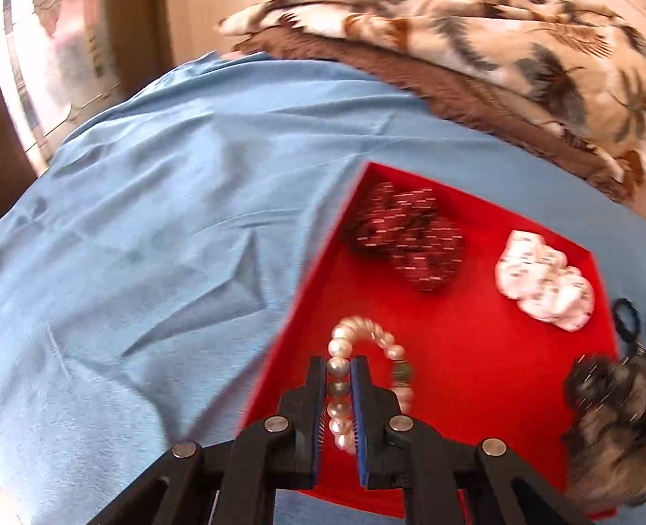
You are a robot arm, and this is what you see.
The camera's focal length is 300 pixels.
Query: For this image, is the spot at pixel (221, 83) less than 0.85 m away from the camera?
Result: Yes
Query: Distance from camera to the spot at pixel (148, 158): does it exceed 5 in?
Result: Yes
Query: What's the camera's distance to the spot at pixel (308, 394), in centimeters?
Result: 9.2 cm
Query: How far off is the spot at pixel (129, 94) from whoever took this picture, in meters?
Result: 0.702 m
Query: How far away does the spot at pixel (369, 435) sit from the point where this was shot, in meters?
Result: 0.070 m
